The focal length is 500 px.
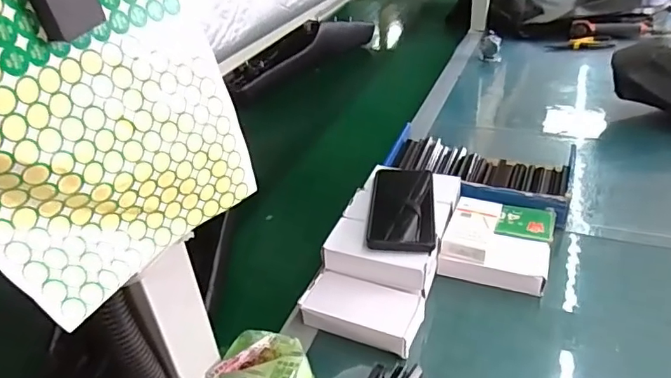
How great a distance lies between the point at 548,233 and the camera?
634 millimetres

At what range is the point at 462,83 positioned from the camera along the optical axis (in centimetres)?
121.5

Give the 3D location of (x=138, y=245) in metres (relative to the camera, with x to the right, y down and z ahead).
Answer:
(-0.106, 0.031, 0.273)

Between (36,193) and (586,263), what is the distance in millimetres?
613

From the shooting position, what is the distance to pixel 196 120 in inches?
10.97

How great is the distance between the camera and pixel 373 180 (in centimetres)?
69.4

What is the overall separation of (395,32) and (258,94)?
5.895ft

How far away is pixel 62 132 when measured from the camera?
221 millimetres

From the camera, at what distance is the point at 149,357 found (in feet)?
1.046

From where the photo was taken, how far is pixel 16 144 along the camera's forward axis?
0.668ft

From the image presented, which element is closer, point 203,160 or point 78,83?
point 78,83

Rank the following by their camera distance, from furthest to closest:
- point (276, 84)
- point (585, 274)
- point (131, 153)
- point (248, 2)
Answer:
point (276, 84)
point (585, 274)
point (248, 2)
point (131, 153)

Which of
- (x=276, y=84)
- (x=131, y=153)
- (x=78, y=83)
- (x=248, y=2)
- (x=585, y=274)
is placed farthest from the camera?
(x=276, y=84)

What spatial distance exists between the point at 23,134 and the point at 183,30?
103 millimetres

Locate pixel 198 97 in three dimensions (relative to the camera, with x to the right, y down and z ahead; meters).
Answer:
(-0.076, -0.051, 0.280)

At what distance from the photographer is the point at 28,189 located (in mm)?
218

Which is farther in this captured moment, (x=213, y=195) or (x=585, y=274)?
(x=585, y=274)

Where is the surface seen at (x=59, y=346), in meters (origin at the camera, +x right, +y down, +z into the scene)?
(-0.276, 0.157, 0.504)

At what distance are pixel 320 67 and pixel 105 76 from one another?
1053 mm

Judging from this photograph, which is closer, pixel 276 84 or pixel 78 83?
pixel 78 83

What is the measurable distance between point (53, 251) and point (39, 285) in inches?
0.70

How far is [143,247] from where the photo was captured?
27.6 centimetres

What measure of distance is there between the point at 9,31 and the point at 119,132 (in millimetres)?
64
